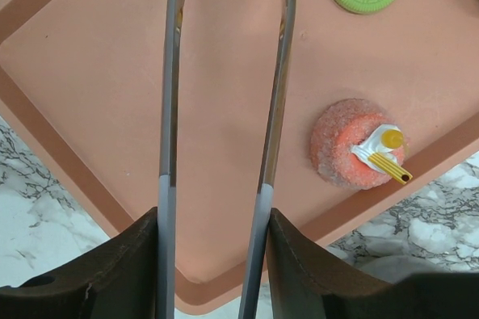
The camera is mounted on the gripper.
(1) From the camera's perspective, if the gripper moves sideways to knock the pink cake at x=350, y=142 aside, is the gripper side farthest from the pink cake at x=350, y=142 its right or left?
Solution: left
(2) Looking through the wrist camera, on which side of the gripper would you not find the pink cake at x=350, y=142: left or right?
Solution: left
